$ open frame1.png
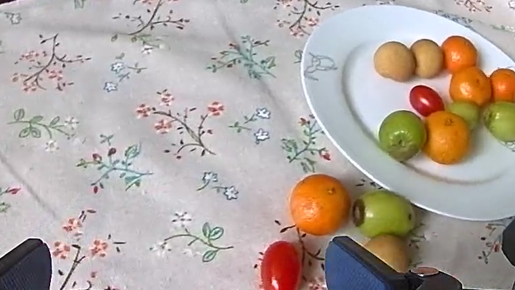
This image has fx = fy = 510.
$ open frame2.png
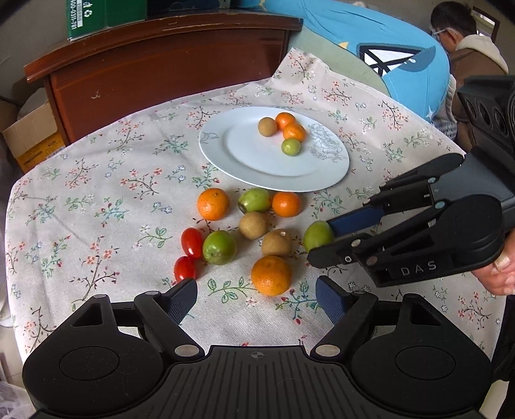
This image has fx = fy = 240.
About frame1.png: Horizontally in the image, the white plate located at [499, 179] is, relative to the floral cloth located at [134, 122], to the right.
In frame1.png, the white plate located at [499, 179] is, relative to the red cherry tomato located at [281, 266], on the right.
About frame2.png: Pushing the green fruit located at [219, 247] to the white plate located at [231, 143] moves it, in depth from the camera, farther
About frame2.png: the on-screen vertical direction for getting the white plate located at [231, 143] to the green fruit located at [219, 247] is down
